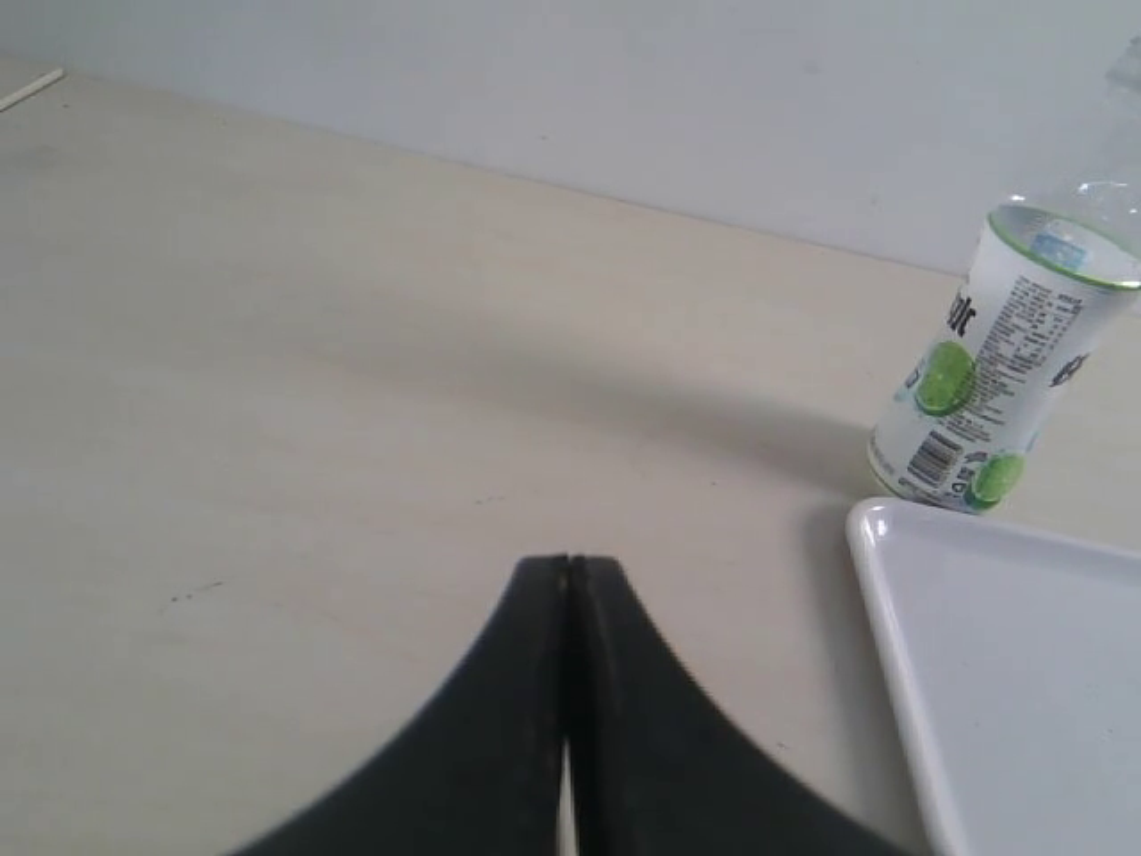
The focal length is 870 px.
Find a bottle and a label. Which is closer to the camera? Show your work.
Bottle: pixel (1056, 268), depth ~ 35.6 cm
Label: pixel (952, 437), depth ~ 41.0 cm
Depths: 35.6 < 41.0
Closer: bottle
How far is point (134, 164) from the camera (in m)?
0.54
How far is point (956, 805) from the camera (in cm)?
30.4
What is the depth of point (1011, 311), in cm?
37.5
